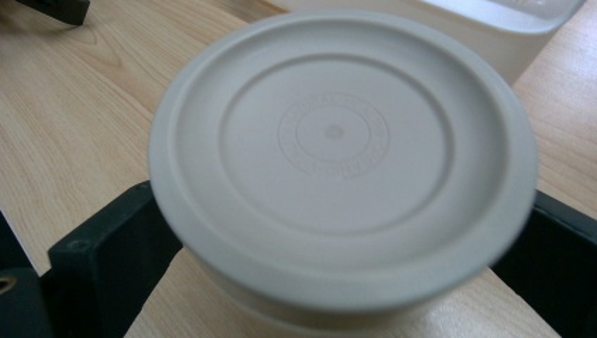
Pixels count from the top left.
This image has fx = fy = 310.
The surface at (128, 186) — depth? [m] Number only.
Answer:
0.158
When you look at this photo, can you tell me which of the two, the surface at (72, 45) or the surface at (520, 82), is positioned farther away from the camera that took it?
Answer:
surface at (72, 45)
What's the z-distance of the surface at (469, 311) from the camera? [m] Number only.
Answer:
0.120
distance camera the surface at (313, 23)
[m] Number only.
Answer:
0.090
